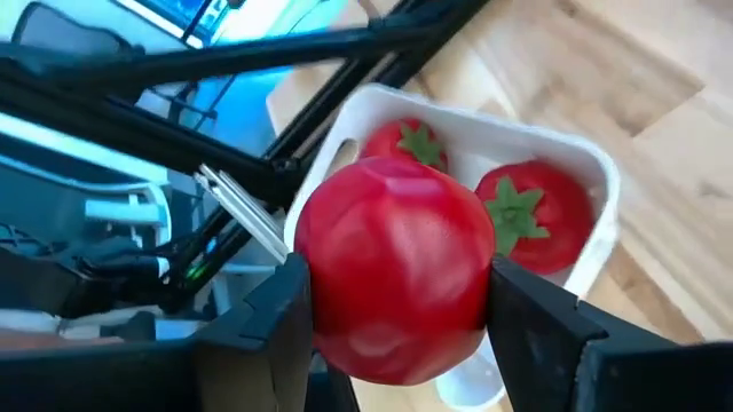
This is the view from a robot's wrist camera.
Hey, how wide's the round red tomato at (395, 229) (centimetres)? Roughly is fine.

It measures about 5 cm.

